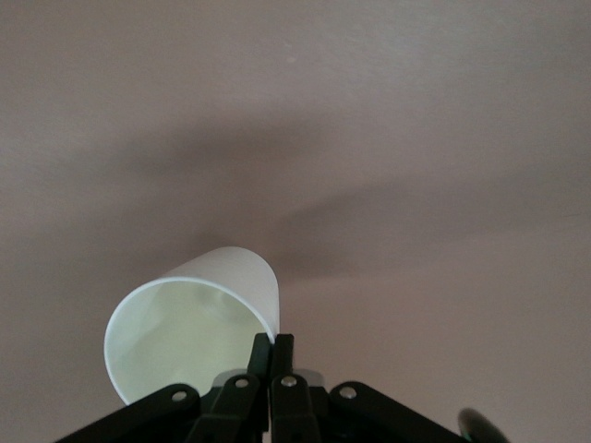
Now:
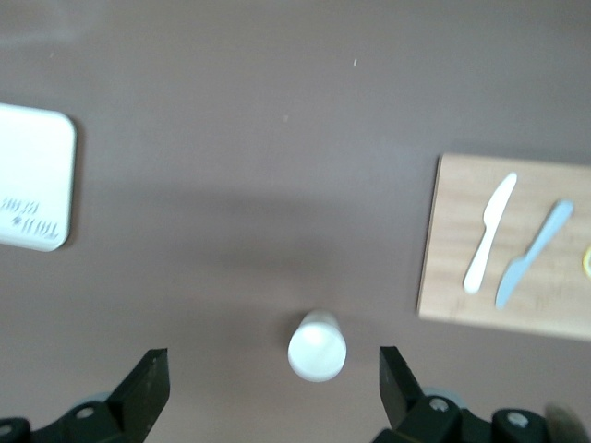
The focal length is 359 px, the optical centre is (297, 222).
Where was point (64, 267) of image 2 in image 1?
out of view
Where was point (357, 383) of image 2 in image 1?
[541, 370]
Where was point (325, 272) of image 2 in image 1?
[445, 205]
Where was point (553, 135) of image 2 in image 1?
out of view
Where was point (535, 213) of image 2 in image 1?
out of view
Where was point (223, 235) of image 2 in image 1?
[221, 203]
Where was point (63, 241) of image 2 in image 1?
out of view
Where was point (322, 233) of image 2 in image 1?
[422, 130]
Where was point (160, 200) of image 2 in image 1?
[69, 177]
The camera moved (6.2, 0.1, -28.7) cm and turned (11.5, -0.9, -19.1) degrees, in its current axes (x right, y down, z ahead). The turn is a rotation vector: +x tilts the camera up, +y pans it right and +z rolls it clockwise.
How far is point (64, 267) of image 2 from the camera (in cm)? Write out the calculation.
In image 1: out of view, so can't triangulate
Depth by eye ≈ 58.9 cm
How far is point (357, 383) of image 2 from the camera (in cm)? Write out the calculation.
In image 1: (541, 370)
Lens distortion: small
Corrected for the turn = (541, 370) rotated by (-11.5, 0.9, 19.1) degrees = (500, 553)
Shift in y = 553 − 383 = 170 px
Pixels from centre = 553 − 222 = 331 px
Depth = (focal length × move down − pixels from centre × move ahead) ÷ shift = (359 × 0.1 − 331 × (-28.7)) ÷ 170 = (35.9 − (-9499.7)) ÷ 170 = 9535.6 ÷ 170 = 56.1 cm
